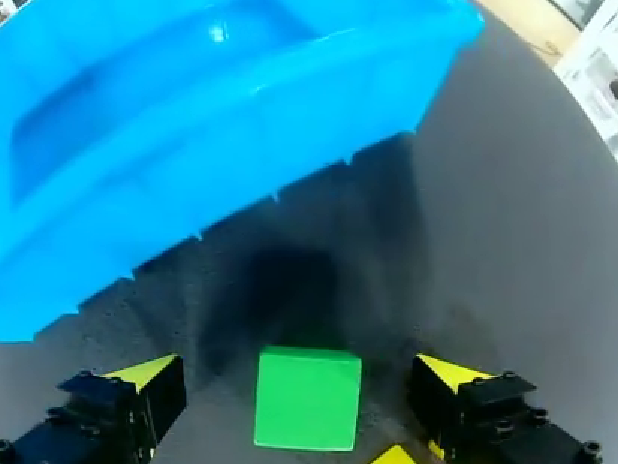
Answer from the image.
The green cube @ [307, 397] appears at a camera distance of 7.9 cm.
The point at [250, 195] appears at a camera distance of 11.8 cm.
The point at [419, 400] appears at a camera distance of 9.2 cm.
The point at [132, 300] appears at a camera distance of 11.2 cm.
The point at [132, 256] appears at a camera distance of 10.6 cm.
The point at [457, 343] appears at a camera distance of 10.8 cm.
